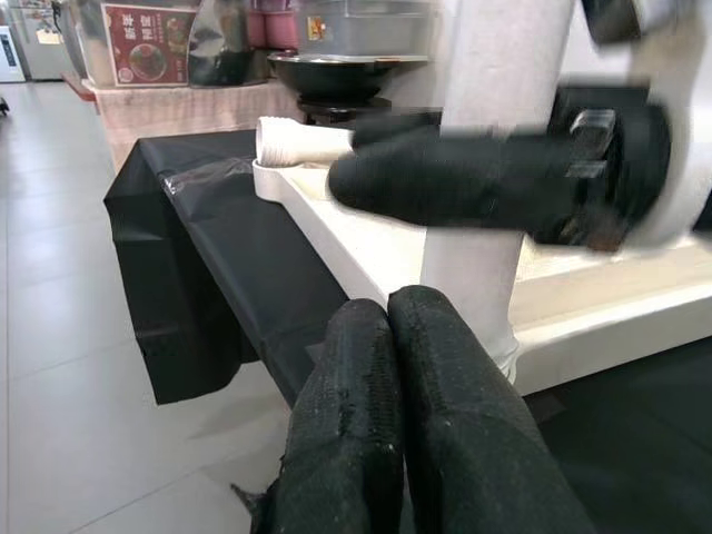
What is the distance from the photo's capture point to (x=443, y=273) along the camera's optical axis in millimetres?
189

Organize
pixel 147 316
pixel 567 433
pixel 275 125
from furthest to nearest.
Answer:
pixel 147 316 > pixel 275 125 > pixel 567 433

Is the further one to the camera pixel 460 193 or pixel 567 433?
pixel 567 433

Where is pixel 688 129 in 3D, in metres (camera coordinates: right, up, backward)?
(0.091, 0.037, -0.127)

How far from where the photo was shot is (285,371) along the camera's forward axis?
0.26m

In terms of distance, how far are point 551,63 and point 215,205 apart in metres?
0.39

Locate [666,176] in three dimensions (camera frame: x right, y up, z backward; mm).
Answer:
(89, 25, -133)

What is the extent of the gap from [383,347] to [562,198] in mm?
87

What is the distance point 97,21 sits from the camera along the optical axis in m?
1.03

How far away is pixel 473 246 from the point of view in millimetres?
175

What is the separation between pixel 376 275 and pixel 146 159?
0.50 m

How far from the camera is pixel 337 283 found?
1.116ft

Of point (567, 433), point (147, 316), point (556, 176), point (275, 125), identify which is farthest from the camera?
point (147, 316)

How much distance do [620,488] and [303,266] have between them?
0.25 meters

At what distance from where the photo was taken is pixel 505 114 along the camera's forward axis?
0.473ft

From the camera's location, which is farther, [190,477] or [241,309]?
[190,477]

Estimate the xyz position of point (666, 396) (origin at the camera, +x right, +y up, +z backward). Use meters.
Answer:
(0.165, -0.074, -0.247)

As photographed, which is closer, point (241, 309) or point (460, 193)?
point (460, 193)

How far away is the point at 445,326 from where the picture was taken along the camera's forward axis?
0.08 meters

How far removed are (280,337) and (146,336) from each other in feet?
2.11

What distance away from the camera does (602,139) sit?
0.14 m

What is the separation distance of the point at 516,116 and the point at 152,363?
86.8 centimetres

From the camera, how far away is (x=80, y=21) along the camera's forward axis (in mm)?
1056
